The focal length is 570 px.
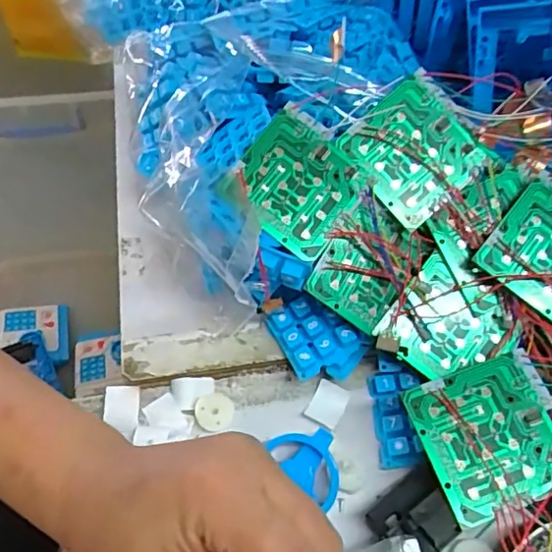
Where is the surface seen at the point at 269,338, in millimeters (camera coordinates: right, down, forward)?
(-4, 40, 361)

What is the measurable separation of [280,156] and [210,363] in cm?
13.4

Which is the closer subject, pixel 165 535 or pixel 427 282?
pixel 165 535

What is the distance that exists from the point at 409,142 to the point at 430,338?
0.118 meters

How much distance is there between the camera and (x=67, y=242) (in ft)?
4.027

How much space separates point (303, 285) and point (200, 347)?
3.21 inches

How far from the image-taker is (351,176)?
339 millimetres

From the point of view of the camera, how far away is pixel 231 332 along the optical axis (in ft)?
1.182

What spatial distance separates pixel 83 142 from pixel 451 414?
3.191 feet

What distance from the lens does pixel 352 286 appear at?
334 millimetres

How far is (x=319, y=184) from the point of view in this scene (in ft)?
1.104

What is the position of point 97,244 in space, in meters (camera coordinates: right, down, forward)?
(-0.383, -0.069, 1.216)

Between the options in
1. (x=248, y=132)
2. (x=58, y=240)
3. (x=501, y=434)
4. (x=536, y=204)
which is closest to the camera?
(x=501, y=434)

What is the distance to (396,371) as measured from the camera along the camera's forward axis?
350 millimetres

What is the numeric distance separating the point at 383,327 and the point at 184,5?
341 mm

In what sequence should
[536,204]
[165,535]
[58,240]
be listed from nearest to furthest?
[165,535] < [536,204] < [58,240]

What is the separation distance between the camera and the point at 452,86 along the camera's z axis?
13.64 inches

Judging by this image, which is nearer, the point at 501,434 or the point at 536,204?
the point at 501,434

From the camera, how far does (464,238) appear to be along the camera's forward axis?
342 millimetres

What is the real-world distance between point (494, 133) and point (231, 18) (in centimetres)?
20.2

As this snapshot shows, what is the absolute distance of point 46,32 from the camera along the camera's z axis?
4.820ft

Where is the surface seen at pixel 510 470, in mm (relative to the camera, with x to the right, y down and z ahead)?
(119, 99, 287)
